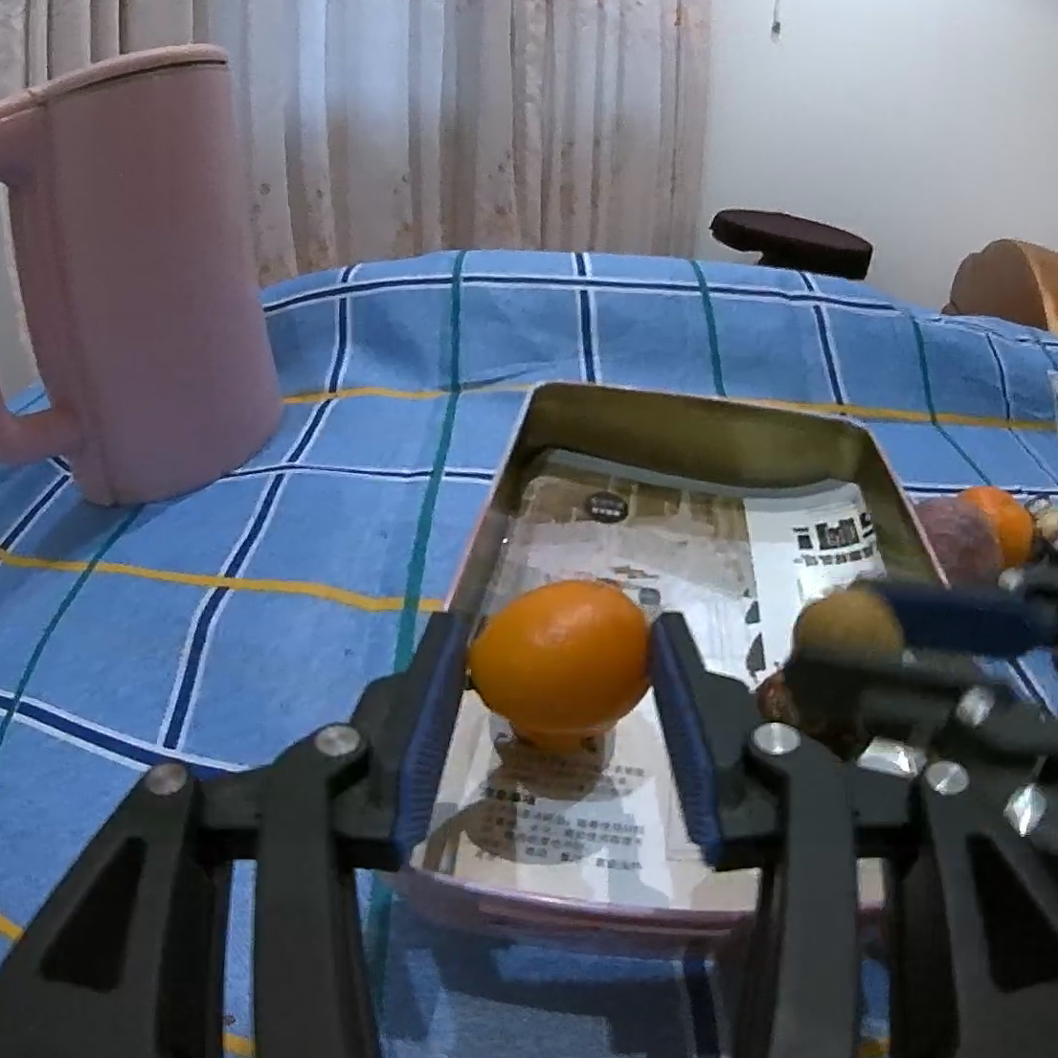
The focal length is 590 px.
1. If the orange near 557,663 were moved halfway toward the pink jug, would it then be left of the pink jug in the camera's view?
No
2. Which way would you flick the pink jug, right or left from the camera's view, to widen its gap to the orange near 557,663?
Left
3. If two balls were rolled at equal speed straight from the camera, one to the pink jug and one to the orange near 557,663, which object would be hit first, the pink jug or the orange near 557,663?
The orange
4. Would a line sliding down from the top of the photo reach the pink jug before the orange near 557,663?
Yes
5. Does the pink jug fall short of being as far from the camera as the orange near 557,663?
No
